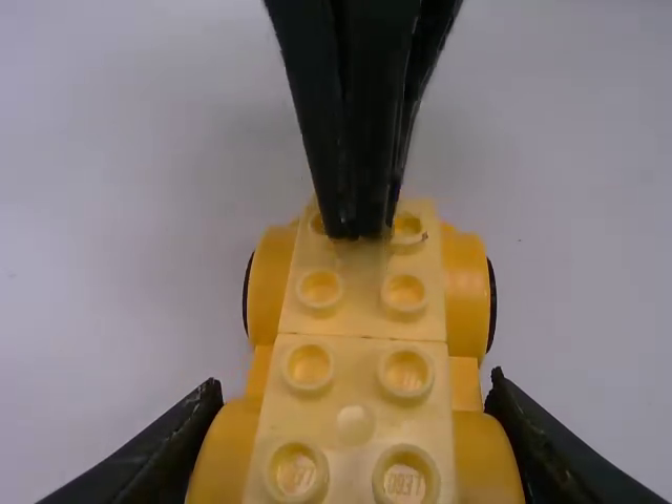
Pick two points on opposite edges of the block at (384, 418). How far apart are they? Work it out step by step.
Real size ≈ 3.2 cm
Edge pixels: (259, 418), (452, 418)
Size in pixels = 452 - 259 = 193 px
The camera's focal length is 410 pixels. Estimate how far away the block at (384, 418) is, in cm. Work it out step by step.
Distance = focal length · real size / size in pixels = 410 · 3.2 / 193 = 6.8 cm
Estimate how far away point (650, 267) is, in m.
0.131
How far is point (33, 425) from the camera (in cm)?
10.8
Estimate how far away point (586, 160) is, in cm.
16.1
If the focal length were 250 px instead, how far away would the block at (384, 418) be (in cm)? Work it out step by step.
Distance = focal length · real size / size in pixels = 250 · 3.2 / 193 = 4.1 cm
